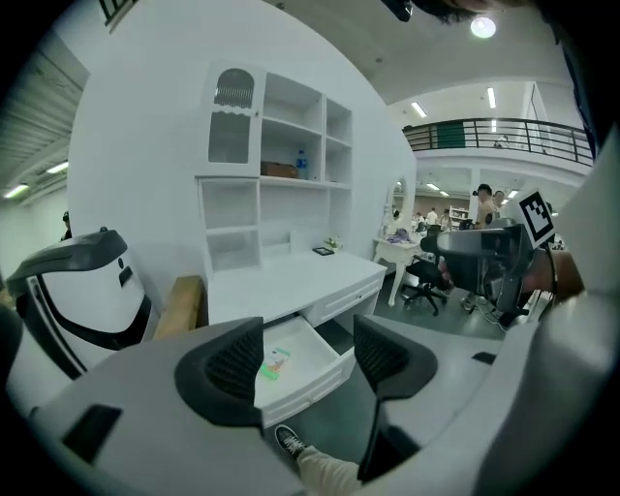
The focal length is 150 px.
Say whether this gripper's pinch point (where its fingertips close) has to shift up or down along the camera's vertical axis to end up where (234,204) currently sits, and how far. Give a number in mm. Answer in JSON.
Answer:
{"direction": "up", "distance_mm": 340}

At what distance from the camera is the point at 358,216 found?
1579 millimetres

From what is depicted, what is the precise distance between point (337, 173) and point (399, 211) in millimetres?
1540

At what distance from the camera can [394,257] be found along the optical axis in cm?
165.9

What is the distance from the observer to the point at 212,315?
48.0 cm

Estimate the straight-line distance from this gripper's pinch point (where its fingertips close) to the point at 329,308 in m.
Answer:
0.658

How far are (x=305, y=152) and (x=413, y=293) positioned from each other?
7.766 feet

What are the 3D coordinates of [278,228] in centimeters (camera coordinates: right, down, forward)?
(-25.7, -14.4, 114.9)

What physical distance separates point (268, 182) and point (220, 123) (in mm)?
410

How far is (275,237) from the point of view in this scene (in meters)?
1.156

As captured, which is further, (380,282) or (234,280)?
(380,282)

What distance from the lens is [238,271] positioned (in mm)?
819

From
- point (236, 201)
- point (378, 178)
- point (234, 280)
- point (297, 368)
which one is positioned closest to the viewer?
point (297, 368)

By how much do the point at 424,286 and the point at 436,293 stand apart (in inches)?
12.36

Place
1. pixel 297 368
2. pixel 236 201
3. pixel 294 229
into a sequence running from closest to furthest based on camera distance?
1. pixel 297 368
2. pixel 236 201
3. pixel 294 229

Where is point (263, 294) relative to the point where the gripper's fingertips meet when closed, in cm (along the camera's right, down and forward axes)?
(-22.6, 17.1, 52.5)

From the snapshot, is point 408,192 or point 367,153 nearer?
point 367,153

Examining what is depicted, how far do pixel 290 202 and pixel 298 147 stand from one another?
44.1cm

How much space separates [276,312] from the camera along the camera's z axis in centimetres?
54.0

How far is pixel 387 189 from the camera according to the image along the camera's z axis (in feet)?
5.841

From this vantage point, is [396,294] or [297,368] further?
[396,294]

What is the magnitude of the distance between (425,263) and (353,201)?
151.2 cm

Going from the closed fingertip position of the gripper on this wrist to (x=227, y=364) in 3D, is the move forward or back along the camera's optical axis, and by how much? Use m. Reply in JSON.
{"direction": "back", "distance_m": 0.052}

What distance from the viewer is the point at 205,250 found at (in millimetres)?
656

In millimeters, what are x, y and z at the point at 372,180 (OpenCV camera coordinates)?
(728, -773, 1568)

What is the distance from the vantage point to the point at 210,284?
2.204 feet

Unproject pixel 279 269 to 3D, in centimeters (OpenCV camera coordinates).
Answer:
(-19.5, 14.8, 89.6)
